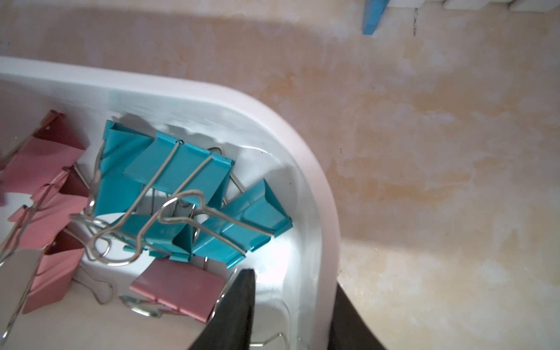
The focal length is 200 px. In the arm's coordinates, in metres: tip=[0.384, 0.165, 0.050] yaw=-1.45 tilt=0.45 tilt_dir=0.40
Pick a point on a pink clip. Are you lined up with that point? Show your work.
Pink clip: at (176, 285)
Spot straight below the gripper: (288, 250)
Gap right in the picture ≈ -0.074 m
Gap up in the picture ≈ -0.020 m
Picture right, in the arm's axes = (cos(yaw), sin(yaw)) = (cos(-1.45), sin(-1.45)) = (0.121, -0.993)
Picture up, in the arm's axes = (-sin(yaw), cos(yaw)) = (0.993, 0.121)
Move = gap right × picture right + gap up × picture up = -0.074 × (0.121, -0.993) + (-0.020) × (0.993, 0.121) = (-0.029, 0.071) m
Goal = tip + move = (0.384, 0.165) + (-0.029, 0.071) = (0.355, 0.236) m
Length of the move = √((-0.029)² + 0.071²) = 0.077 m
Lined up (within 0.02 m)? 0.077 ≥ 0.02, so no
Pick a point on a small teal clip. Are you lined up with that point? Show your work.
Small teal clip: at (127, 142)
Spot straight below the gripper: (288, 250)
Gap right in the picture ≈ -0.109 m
Gap up in the picture ≈ 0.069 m
Picture right, in the arm's axes = (cos(yaw), sin(yaw)) = (cos(-1.45), sin(-1.45)) = (0.121, -0.993)
Picture up, in the arm's axes = (-sin(yaw), cos(yaw)) = (0.993, 0.121)
Move = gap right × picture right + gap up × picture up = -0.109 × (0.121, -0.993) + 0.069 × (0.993, 0.121) = (0.055, 0.117) m
Goal = tip + move = (0.384, 0.165) + (0.055, 0.117) = (0.439, 0.282) m
Length of the move = √(0.055² + 0.117²) = 0.129 m
Lined up (within 0.02 m)? 0.129 ≥ 0.02, so no
